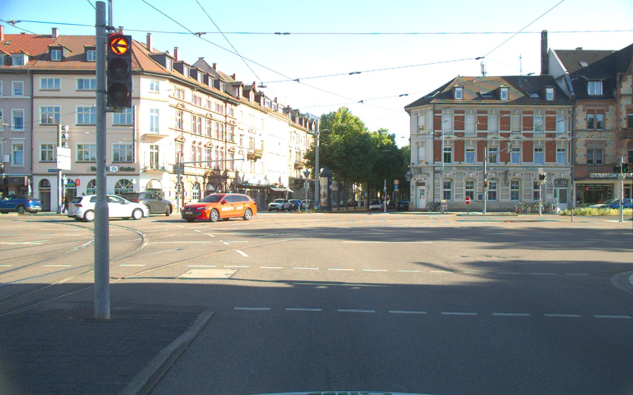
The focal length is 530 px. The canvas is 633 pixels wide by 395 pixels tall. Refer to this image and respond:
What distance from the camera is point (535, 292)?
8.61 metres

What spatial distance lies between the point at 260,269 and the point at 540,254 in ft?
25.6

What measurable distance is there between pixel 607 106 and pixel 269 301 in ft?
199

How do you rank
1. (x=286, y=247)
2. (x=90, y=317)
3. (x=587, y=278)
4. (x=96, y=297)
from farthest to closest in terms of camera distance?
(x=286, y=247) > (x=587, y=278) > (x=96, y=297) > (x=90, y=317)

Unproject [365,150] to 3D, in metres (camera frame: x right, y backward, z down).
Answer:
(5.79, -69.82, -5.53)

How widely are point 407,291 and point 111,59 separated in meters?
5.30

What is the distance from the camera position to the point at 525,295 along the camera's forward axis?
8362 millimetres

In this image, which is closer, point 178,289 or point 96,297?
point 96,297

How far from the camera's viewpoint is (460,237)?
61.9 feet

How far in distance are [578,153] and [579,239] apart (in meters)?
44.8

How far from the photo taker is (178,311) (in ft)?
21.9

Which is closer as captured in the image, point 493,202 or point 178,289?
point 178,289

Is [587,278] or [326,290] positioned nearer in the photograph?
[326,290]

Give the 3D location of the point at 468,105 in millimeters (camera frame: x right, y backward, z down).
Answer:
(16005, -57808, -9188)

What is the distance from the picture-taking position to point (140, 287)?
26.5 ft

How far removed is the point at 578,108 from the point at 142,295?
60.1 metres

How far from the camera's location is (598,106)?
191 feet

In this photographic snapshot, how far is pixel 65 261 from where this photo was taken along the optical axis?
11286 millimetres

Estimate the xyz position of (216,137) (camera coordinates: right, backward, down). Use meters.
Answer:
(-14.04, -70.75, -7.27)

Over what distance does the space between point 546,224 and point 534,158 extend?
3508 cm

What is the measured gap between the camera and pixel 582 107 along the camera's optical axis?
58.2m

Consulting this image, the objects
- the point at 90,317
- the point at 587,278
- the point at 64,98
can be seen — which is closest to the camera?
the point at 90,317

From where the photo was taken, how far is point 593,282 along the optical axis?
975 cm
